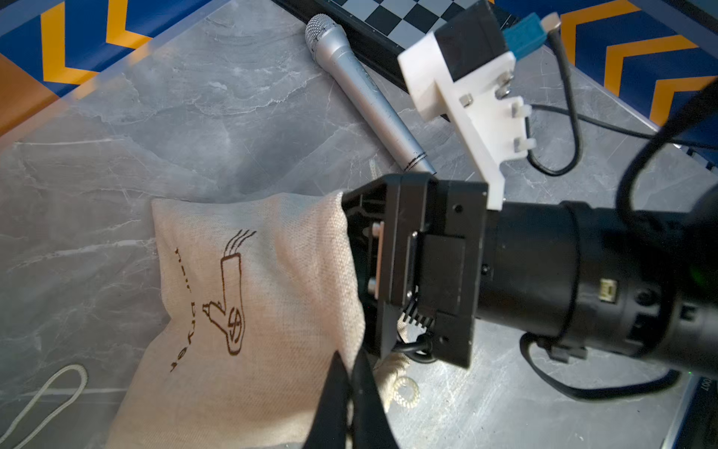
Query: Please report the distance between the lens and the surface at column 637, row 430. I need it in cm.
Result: 24.8 cm
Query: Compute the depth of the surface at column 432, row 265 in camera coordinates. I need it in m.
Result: 0.093 m
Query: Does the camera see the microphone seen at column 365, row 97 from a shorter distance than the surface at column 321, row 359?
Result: no
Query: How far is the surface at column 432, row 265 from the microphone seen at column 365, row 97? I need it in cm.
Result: 25.3 cm
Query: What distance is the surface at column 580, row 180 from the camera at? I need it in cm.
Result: 31.9 cm
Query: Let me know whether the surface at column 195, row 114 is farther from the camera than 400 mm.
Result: no
